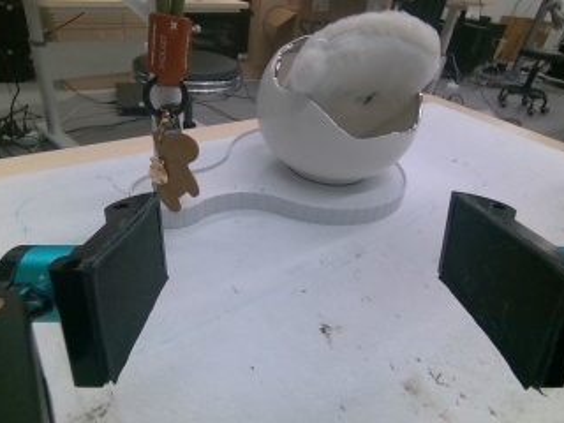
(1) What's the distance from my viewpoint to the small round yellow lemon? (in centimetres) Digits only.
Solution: Not in this picture
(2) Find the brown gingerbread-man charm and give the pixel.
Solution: x=177, y=170
